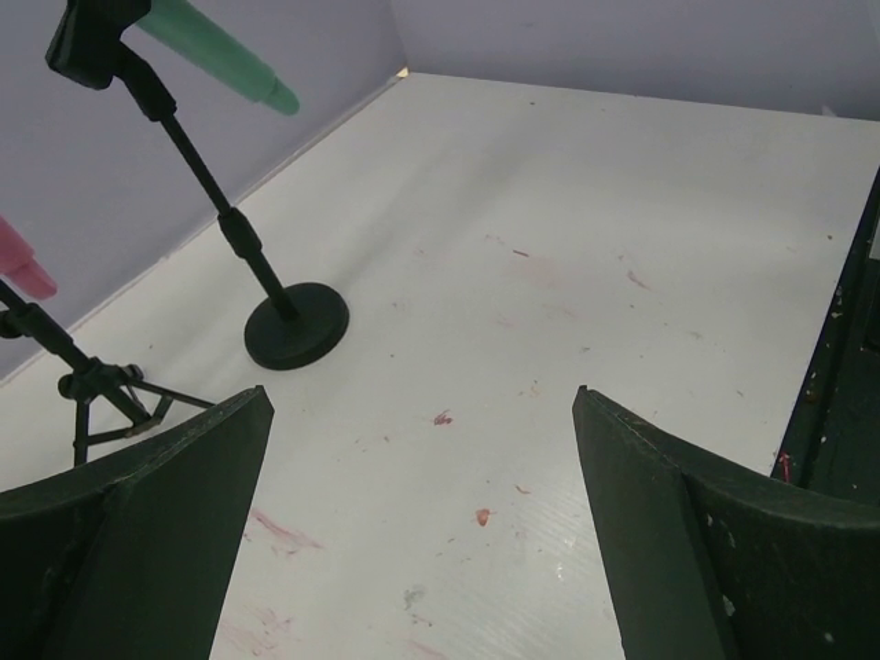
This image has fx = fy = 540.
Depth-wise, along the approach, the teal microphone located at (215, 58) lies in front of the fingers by 13 inches.
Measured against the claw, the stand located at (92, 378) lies left.
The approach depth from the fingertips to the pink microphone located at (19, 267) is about 9 inches.
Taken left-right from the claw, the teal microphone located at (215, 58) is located 6 inches to the left.
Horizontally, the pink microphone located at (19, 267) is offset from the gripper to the left.
